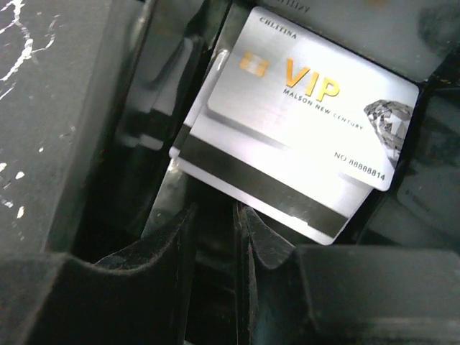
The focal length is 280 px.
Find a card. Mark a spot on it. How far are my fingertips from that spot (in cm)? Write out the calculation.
Where the fingertips would meet: pixel (215, 207), depth ≈ 14.9 cm
Card: pixel (291, 90), depth ≈ 12.1 cm
Forward = object depth - fingertip depth = 12.1 - 14.9 = -2.8 cm
Right of the fingertips ≈ 3.4 cm
Down from the fingertips ≈ -5.3 cm
Total distance = √(forward² + right² + down²) = √((-2.8)² + 3.4² + (-5.3)²) = 6.9 cm
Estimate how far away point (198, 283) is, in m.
0.160
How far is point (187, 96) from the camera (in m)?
0.129
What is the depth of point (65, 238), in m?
0.080
